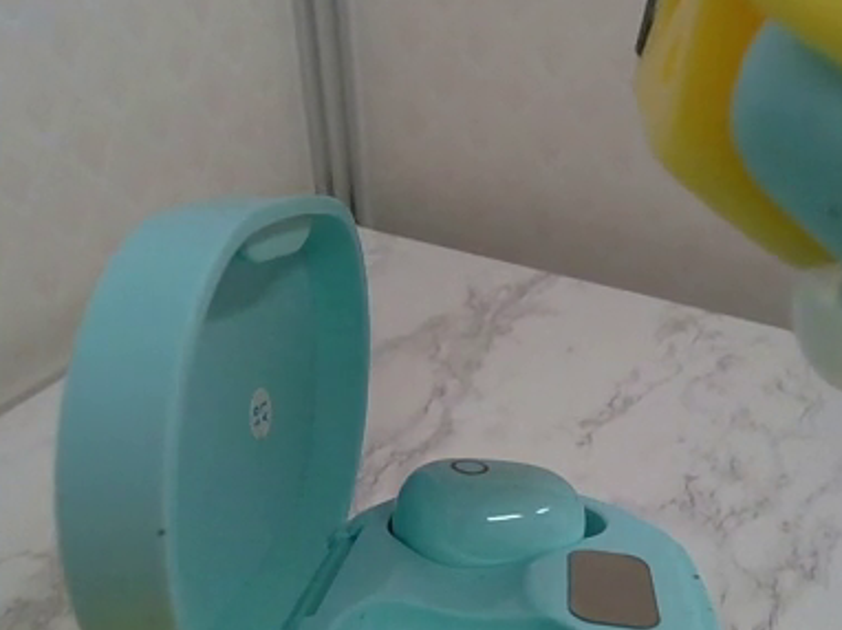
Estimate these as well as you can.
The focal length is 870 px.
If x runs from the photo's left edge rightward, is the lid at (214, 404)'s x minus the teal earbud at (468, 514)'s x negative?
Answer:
Yes.
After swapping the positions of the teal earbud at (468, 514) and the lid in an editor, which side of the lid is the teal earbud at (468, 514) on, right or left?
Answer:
Left.
